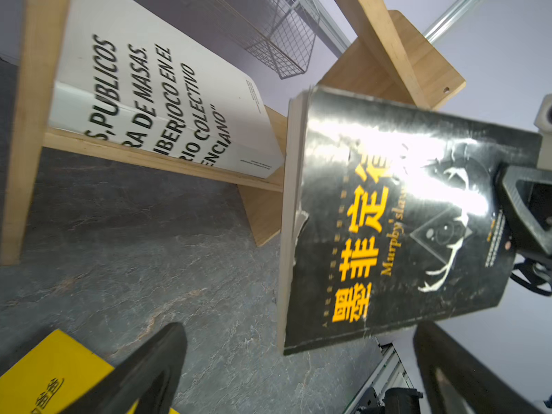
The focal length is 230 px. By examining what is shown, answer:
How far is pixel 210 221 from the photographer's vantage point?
0.516 m

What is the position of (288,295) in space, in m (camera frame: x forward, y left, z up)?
(0.128, -0.008, -0.045)

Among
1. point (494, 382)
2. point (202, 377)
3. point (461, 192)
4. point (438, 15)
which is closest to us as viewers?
point (494, 382)

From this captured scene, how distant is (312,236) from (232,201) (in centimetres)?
48.7

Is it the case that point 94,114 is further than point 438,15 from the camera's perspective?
No

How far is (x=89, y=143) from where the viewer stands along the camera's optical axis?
7.83 inches

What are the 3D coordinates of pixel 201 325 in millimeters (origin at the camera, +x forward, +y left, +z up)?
(395, 119, -181)

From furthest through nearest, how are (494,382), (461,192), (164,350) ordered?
(461,192), (164,350), (494,382)

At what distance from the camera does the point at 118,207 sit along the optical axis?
408 millimetres

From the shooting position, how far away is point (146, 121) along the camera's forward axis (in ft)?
0.665

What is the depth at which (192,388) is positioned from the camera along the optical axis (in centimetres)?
34.3

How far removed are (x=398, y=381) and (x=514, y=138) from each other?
756mm

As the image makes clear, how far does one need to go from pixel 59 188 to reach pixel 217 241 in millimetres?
253

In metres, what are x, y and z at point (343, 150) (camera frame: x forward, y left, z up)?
(0.117, -0.035, 0.027)

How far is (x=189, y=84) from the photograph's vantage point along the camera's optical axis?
25.5cm

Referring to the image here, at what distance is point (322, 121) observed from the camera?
0.111 metres

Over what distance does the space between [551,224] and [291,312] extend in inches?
8.25

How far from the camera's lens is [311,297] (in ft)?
0.431

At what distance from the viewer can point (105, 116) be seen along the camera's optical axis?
18.7 cm

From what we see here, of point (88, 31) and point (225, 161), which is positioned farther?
point (225, 161)

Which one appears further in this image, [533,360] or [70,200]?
[533,360]

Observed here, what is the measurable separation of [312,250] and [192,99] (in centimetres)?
20.3

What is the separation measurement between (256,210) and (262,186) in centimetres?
23.6
